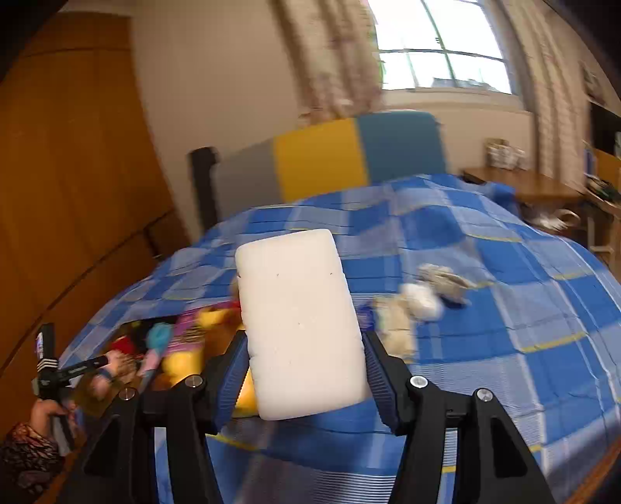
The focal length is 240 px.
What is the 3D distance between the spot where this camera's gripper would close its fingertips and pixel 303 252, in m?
0.047

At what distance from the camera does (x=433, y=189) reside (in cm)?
66.4

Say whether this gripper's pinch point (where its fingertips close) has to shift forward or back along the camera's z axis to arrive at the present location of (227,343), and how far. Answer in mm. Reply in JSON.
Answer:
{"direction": "forward", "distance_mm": 89}

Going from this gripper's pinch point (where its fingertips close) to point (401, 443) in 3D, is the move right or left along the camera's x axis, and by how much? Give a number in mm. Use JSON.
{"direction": "right", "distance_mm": 102}

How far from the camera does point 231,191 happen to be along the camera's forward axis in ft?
3.623

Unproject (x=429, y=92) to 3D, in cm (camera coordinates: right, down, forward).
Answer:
(69.3, -99.9, 91.6)

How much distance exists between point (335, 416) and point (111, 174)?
1.486 metres

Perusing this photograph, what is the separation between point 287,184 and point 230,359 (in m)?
1.013

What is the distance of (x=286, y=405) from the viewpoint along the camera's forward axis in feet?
0.319

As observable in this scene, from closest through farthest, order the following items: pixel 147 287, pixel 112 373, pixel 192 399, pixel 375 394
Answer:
pixel 192 399 → pixel 375 394 → pixel 112 373 → pixel 147 287

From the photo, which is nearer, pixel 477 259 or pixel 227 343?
pixel 227 343

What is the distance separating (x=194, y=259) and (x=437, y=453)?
938 mm

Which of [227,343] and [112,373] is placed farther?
[112,373]

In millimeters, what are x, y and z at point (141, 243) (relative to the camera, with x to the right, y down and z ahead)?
(-957, -159, 1158)

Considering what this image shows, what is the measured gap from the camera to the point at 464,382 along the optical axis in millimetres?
227

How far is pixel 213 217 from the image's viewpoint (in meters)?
1.260

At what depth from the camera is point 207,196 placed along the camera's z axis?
1.216 meters

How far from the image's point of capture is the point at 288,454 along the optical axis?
0.688ft

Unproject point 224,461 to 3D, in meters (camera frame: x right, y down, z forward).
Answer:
(-0.097, 0.232, 0.209)

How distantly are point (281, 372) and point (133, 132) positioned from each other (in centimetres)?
170.8

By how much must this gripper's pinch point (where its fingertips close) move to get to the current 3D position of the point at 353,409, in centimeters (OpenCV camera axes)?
(5.7, 13.0, 11.9)

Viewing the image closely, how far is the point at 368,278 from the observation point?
1.530 ft

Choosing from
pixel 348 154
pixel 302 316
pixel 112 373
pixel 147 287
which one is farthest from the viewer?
pixel 348 154

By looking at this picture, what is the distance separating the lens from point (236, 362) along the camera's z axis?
9.2cm

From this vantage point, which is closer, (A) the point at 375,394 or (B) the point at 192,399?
(B) the point at 192,399

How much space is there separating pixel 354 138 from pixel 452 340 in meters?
0.886

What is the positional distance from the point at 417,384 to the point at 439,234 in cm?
54.0
